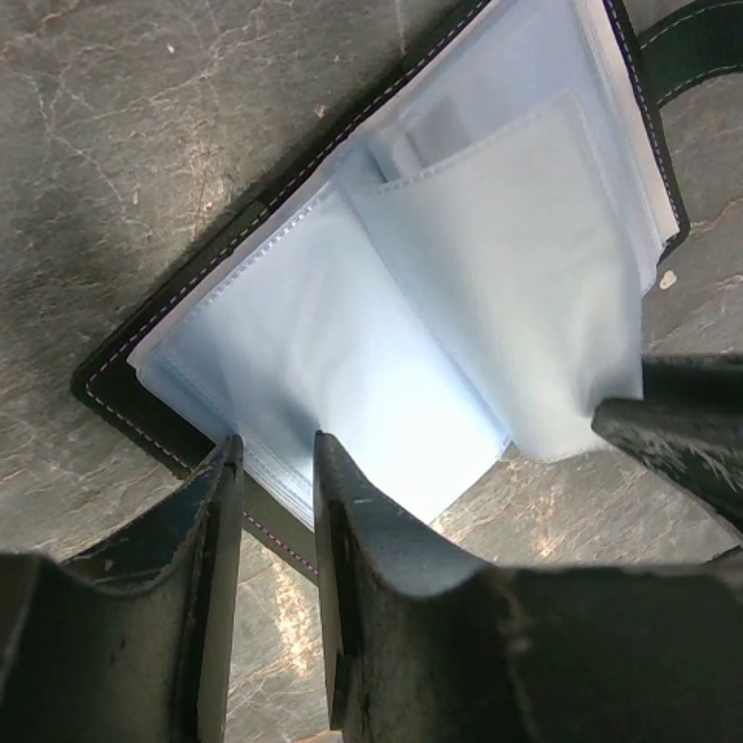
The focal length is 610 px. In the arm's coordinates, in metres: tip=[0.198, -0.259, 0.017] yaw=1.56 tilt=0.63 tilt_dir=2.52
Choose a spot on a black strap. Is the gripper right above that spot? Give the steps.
Black strap: pixel (706, 39)
Going straight down, the gripper lands at: (275, 451)
Gap right in the image: about 0.121 m
Gap up in the image: about 0.096 m
Image right, in the arm's axes = (cos(yaw), sin(yaw)) = (cos(1.56), sin(1.56)) = (0.011, 1.000)
Image up, in the arm's axes = (-sin(yaw), cos(yaw)) = (-1.000, 0.011)
Move = gap right * image right + gap up * image up = 0.121 * (0.011, 1.000) + 0.096 * (-1.000, 0.011) = (-0.095, 0.122) m
Target = tip + move = (0.198, -0.259) + (-0.095, 0.122) = (0.103, -0.137) m
Length of the move = sqrt((-0.095)^2 + 0.122^2) = 0.155 m
Lined up (within 0.02 m)? 0.155 >= 0.02, so no
